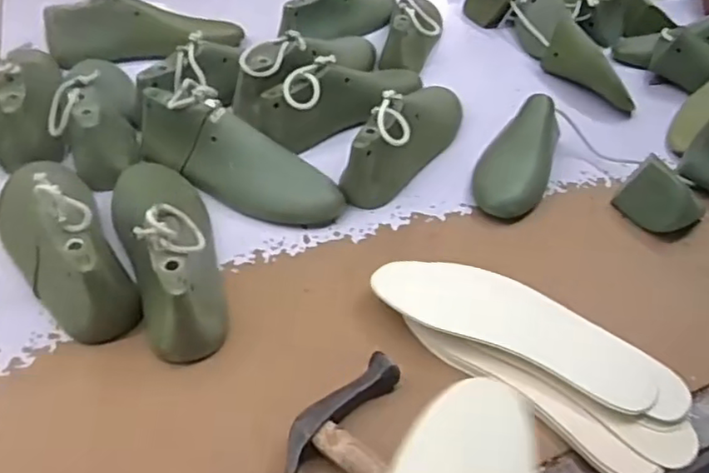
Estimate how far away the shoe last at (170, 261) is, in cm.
57.0
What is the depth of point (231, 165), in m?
0.636
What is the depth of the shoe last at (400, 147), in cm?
72.6
